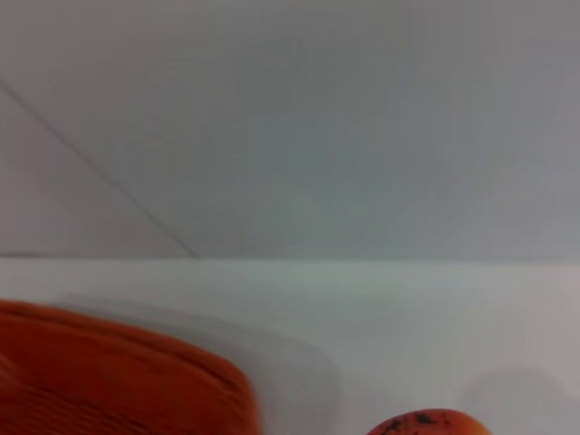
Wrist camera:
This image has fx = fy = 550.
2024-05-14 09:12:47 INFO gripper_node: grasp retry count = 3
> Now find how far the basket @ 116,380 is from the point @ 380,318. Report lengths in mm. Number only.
174
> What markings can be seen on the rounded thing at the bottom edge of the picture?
It has dark, irregular specks and blotches on its surface.
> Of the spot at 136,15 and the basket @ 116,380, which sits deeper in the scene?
basket @ 116,380
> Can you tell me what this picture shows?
A blurry view of a white surface against a grey background, with part of a reddish-orange container at the lower left and the top of a rounded orange and red object at the bottom edge.
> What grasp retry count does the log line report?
3 retries
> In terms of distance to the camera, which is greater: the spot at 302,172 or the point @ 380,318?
point @ 380,318
